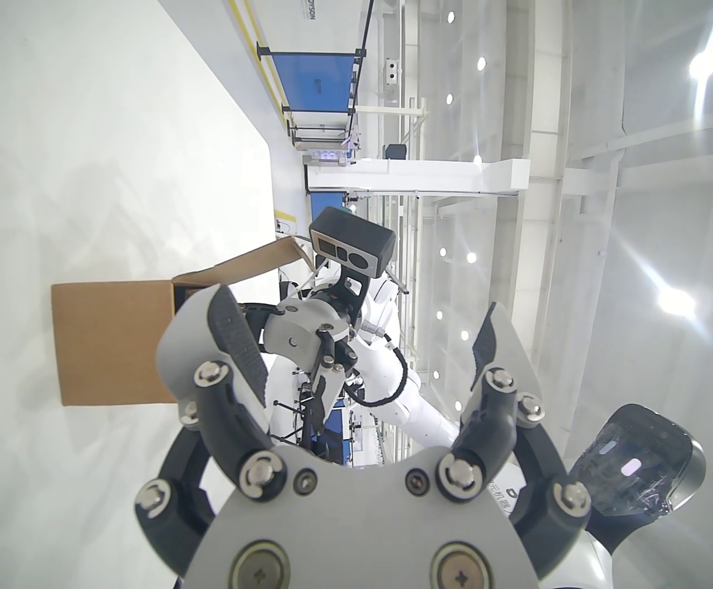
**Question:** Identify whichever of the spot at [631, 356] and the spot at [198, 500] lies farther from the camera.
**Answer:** Checking the spot at [631, 356] against the spot at [198, 500], the farther from the camera turns out to be the spot at [631, 356].

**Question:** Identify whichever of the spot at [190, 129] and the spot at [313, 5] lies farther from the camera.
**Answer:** Checking the spot at [190, 129] against the spot at [313, 5], the farther from the camera turns out to be the spot at [313, 5].

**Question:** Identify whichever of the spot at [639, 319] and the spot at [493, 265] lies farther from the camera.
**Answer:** Checking the spot at [639, 319] against the spot at [493, 265], the farther from the camera turns out to be the spot at [493, 265].

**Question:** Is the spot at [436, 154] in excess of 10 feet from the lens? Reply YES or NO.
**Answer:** YES

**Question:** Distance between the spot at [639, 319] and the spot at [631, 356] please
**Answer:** The distance of the spot at [639, 319] from the spot at [631, 356] is about 1.7 feet.

